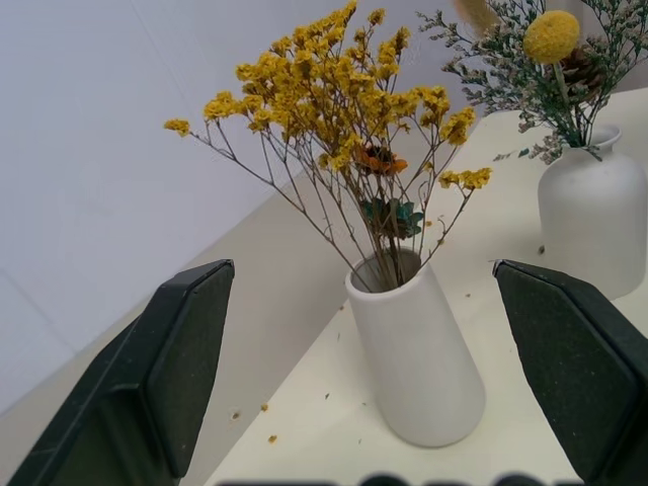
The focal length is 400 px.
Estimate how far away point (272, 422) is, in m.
0.348
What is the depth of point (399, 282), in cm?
25.8
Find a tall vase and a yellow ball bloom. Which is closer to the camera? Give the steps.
Tall vase: at (430, 394), depth ≈ 28.1 cm
Yellow ball bloom: at (552, 34), depth ≈ 22.9 cm
Comparison: 22.9 < 28.1
Closer: yellow ball bloom
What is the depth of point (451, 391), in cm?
28.8
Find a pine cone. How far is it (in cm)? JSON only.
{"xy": [583, 71], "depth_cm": 25.8}
